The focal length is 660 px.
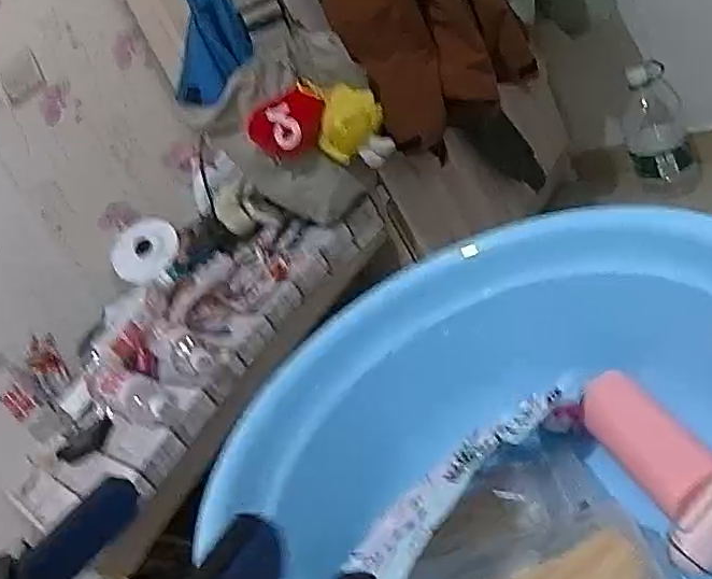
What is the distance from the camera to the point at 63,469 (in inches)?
38.10

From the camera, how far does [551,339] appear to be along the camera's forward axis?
0.32 m

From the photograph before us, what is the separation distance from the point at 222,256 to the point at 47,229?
0.35 meters

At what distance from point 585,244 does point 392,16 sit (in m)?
0.80

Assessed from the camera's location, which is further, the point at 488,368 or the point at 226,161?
the point at 226,161

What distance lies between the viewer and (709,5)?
1.26 metres

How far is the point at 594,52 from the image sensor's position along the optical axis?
4.914ft

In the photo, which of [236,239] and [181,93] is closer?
[181,93]

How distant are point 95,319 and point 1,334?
196 millimetres

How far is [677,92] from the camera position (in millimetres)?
1441

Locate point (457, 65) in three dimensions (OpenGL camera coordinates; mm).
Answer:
(154, 371, -1041)

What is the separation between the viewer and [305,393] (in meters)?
0.30

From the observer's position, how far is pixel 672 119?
1.43 m

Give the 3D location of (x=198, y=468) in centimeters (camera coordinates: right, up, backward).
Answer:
(-22.5, -23.7, -86.9)

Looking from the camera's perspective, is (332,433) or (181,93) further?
(181,93)

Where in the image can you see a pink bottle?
(658, 454)

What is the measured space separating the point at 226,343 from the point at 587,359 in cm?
72.2

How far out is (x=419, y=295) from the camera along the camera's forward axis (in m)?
0.32
